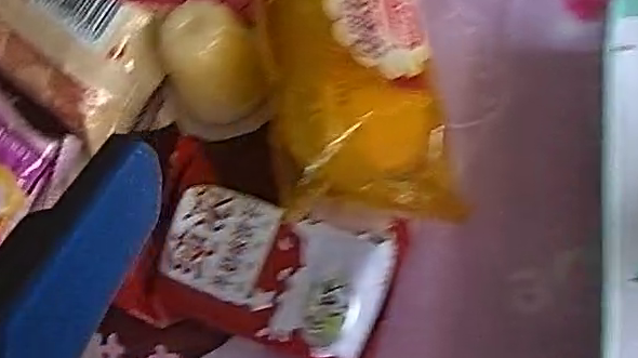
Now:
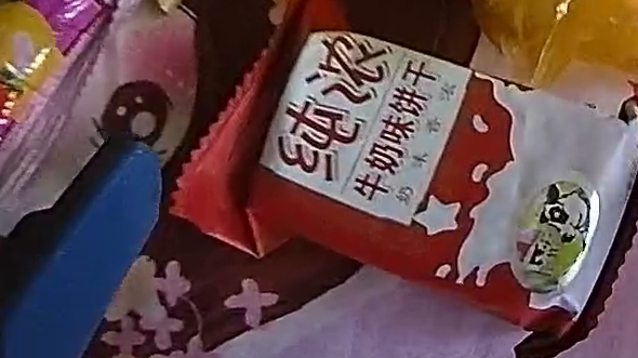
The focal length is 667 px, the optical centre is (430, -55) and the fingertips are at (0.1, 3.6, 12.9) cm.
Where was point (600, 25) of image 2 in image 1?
[355, 185]
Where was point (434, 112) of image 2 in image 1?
[259, 237]
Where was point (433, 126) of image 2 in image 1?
[258, 245]
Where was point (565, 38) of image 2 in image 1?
[334, 192]
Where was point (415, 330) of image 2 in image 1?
out of view
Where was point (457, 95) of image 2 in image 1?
[273, 226]
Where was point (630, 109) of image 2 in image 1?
[386, 235]
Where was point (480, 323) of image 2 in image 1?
out of view
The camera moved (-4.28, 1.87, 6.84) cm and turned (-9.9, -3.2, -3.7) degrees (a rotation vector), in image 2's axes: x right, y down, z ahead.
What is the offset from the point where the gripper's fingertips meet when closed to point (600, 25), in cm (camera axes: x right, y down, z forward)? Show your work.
In image 1: (355, 185)
Lens distortion: small
Without the rotation = (355, 185) rotated by (9.9, 3.2, 3.7) degrees = (384, 57)
Disparity in x = 384 - 600 = -216 px
Pixels from centre = 384 - 430 = -46 px
Depth = (focal length · move right - pixels from centre · move ahead) / disparity = (667 · (-4.28) - (-46) · 6.84) / (-216) = (-2854.76 - (-314.64)) / (-216) = -2540.12 / (-216) = 11.8 cm
Right of the camera = (x - centre x) · depth / focal length = (600 - 430) · 11.8 / 667 = 3.0 cm
Down from the camera = (y - centre y) · depth / focal length = (25 - (-55)) · 11.8 / 667 = 1.4 cm
Offset = (right, down, depth) - fingertips = (3.0, 1.4, 11.8) - (0.1, 3.6, 12.9) = (2.9, -2.2, -1.1) cm
Would closing now pinch that exact spot? no
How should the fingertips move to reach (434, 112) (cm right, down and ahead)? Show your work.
In image 1: (259, 237)
Lens distortion: too large to triangulate
Estimated depth ≈ 11.3 cm
Right of the camera = (x - centre x) · depth / focal length = (434 - 430) · 11.3 / 667 = 0.1 cm
Down from the camera = (y - centre y) · depth / focal length = (112 - (-55)) · 11.3 / 667 = 2.8 cm
Offset = (right, down, depth) - fingertips = (0.1, 2.8, 11.3) - (0.1, 3.6, 12.9) = (0.0, -0.8, -1.6) cm
Would closing now pinch that exact spot? maybe
